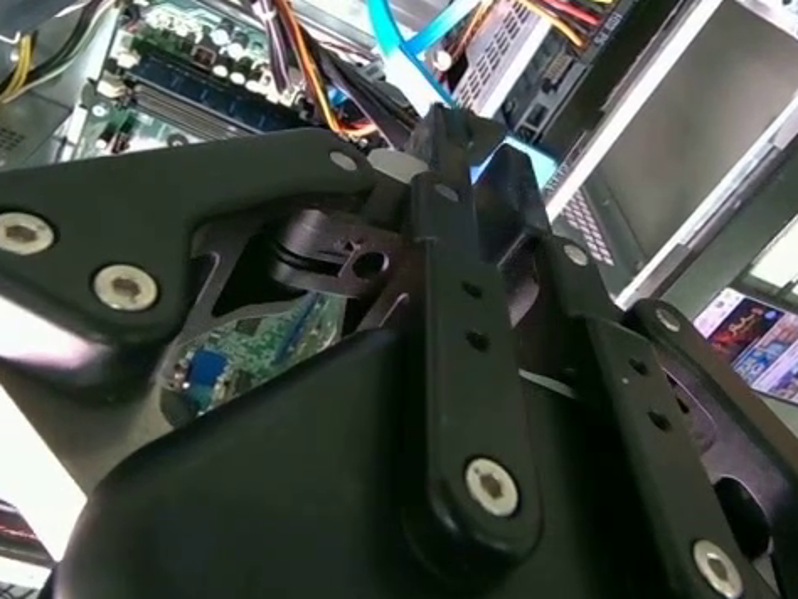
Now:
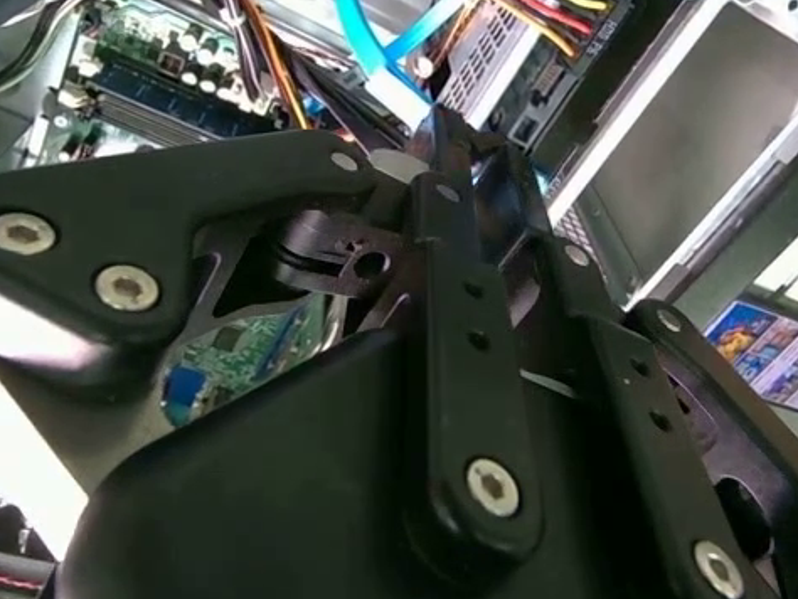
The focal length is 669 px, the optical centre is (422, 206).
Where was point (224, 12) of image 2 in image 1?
[257, 7]
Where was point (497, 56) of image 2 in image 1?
[511, 47]
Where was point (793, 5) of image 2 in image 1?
[787, 1]
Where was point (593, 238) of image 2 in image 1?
[601, 224]
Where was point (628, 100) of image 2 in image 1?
[633, 88]
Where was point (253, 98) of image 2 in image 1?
[280, 89]
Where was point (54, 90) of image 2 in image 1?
[93, 80]
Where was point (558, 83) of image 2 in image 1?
[567, 71]
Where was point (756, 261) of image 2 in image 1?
[755, 241]
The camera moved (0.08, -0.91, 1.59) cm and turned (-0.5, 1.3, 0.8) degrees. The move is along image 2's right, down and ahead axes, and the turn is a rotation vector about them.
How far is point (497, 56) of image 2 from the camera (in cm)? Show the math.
Match in image 1: (511, 47)
Lens distortion: small
With the camera's turn undone = (511, 47) rotated by (0.5, -1.3, -0.8) degrees = (494, 40)
Disparity in y = 40 - 56 = -16 px
Pixels from centre = 40 - 206 = -166 px
Depth = (focal length * move down - pixels from centre * move ahead) / disparity = (669 * (-0.91) - (-166) * 1.59) / (-16) = (-608.79 - (-263.94)) / (-16) = -344.85 / (-16) = 21.6 cm
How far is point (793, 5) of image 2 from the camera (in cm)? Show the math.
Match in image 1: (787, 1)
Lens distortion: small
With the camera's turn undone = (787, 1) rotated by (0.5, -1.3, -0.8) degrees = (766, -8)
Disparity in x = 766 - 793 = -27 px
Pixels from centre = 766 - 422 = 344 px
Depth = (focal length * move right - pixels from centre * move ahead) / disparity = (669 * 0.08 - 344 * 1.59) / (-27) = (53.52 - 546.96) / (-27) = -493.44 / (-27) = 18.3 cm
